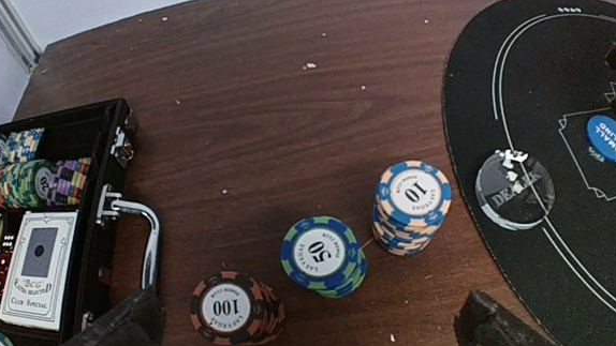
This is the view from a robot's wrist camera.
[request] How much left-right adjustment before the fingers are lined up with the black case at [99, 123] in centimeters?
[reply] Roughly 18.4 centimeters left for the black case.
[request] Side offset from my fingertips to the round blue disc in centimeters?
[reply] Should be 26.2 centimeters right.
[request] How far in front of the end effector tip, along its axis, is the round blue disc in centimeters?
[reply] Something like 15.7 centimeters.
[request] If we only count the gripper's forward direction, how far is the black case from the fingertips in centimeters?
[reply] Roughly 19.5 centimeters ahead of the tips.
